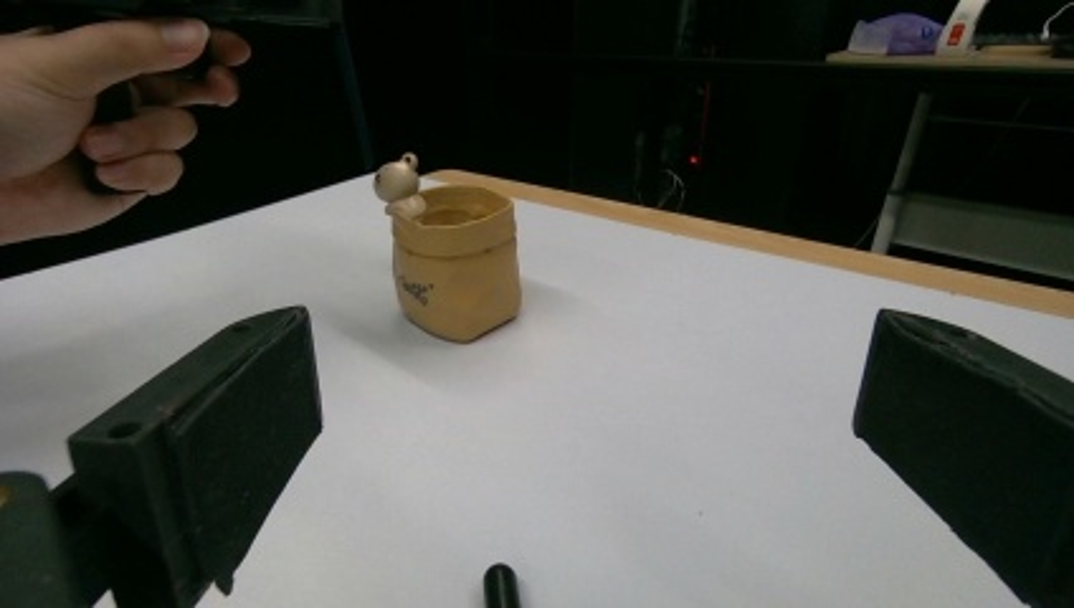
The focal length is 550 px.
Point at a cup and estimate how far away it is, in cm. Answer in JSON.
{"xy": [459, 267], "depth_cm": 31.3}
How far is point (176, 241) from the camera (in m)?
0.512
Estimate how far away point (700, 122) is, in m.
1.970
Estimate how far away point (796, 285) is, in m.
0.383
